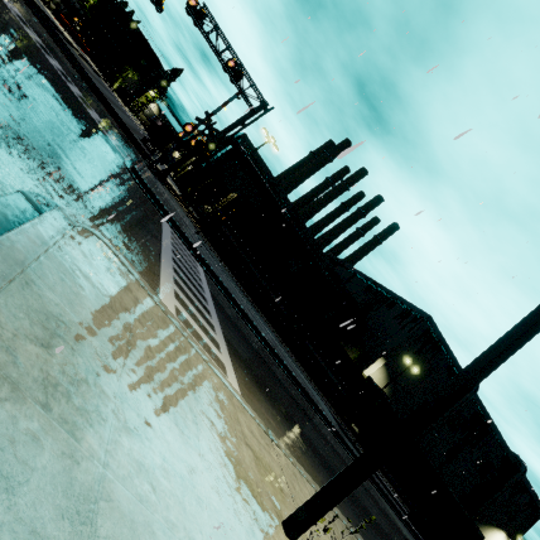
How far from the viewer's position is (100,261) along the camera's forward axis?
17.4 feet

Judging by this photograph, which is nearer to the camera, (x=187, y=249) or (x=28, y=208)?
(x=28, y=208)

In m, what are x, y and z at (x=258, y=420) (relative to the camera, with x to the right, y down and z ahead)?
(-0.22, 2.61, 7.63)

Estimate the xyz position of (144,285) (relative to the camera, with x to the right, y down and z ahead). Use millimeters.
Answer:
(-1961, 198, 6408)

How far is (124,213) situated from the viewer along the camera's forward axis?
33.4 feet

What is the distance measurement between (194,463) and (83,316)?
1763 millimetres

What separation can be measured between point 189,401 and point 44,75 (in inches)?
513

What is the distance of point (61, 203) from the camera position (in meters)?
6.24

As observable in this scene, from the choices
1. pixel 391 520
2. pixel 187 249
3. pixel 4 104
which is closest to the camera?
pixel 4 104

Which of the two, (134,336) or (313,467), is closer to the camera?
(134,336)

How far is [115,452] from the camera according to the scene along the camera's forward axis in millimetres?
3063

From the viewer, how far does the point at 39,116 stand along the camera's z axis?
8.54 m

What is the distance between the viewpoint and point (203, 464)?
433 cm

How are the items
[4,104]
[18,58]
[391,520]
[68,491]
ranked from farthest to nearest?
[391,520], [18,58], [4,104], [68,491]

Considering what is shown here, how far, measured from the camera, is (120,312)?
191 inches

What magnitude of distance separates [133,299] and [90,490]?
10.5 ft

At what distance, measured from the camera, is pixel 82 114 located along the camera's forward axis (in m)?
15.2

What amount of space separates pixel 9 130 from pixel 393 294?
5613 centimetres

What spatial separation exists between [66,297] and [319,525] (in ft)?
18.3

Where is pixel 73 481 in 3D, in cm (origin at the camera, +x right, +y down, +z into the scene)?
(-113, 118, 251)

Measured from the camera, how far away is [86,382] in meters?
3.26

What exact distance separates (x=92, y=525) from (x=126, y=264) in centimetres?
428

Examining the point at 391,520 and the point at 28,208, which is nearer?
the point at 28,208
